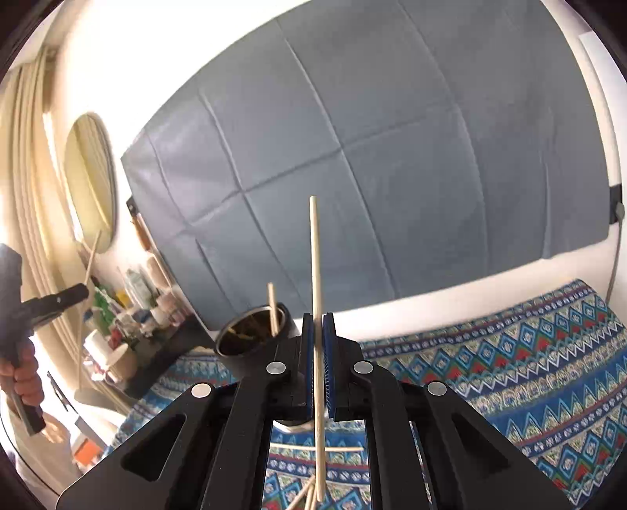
[request] Quick one: depth of the point at (254, 148) in m? Format: JSON
[reply] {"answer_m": 0.404}
[request] Identify whichever of the point at (385, 186) and the point at (235, 415) lies farther from the camera. Format: JSON
[reply] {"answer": "point at (385, 186)"}
[request] Please determine whether the point at (395, 174) is closer to the camera than the point at (158, 404). Format: JSON
[reply] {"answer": true}
[request] How far back from the lens is the point at (377, 290) in m? Format: JSON
[reply] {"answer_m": 0.468}
[request] I need to know: is the point at (373, 157) over 0.6 m from the camera? Format: JSON
[reply] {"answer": false}
[request] The point at (254, 148) to the point at (385, 186), how far in m? Format: JSON
[reply] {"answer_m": 0.245}
